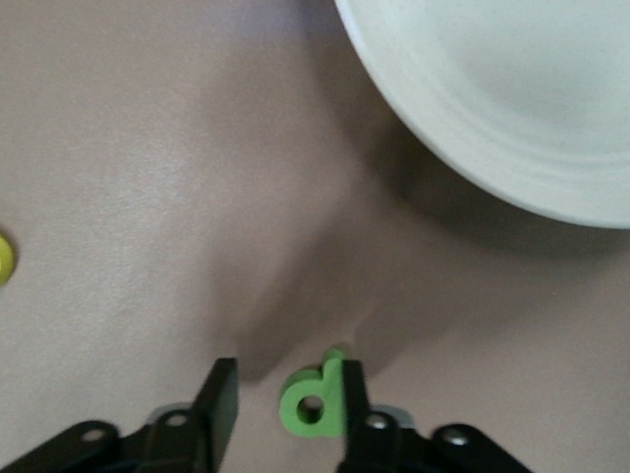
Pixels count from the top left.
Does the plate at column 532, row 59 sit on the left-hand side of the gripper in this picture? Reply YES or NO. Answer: NO
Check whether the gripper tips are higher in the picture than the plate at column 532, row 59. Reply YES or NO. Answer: NO
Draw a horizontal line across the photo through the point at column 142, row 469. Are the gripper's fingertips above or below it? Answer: above
